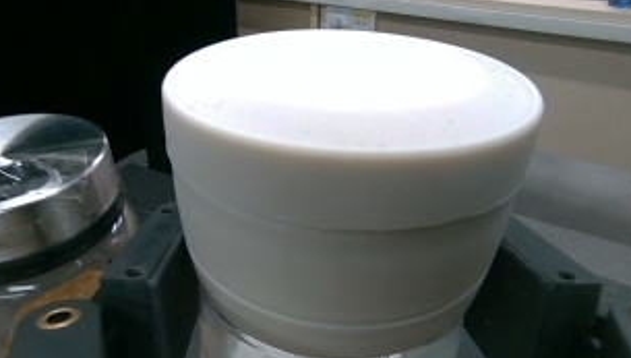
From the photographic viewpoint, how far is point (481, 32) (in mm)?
1377

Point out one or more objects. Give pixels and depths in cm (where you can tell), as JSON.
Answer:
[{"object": "held jar", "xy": [1, 197]}, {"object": "white lid", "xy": [354, 156], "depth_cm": 5.2}]

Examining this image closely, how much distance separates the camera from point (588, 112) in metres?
1.336

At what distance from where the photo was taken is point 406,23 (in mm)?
1483

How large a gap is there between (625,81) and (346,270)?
1.479 meters

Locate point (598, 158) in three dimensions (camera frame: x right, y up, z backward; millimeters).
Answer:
(831, 60, -1379)

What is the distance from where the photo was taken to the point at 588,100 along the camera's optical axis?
132.2 cm

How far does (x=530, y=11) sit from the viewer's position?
4.280 feet

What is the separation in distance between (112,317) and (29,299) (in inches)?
6.48

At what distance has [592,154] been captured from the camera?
1.383 meters

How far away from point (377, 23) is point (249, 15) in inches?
20.22

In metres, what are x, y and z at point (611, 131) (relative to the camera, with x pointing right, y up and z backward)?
(0.835, 0.133, -1.331)

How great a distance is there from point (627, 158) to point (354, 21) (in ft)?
3.036

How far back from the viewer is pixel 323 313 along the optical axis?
6.6 centimetres

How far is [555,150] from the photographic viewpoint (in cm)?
142.8
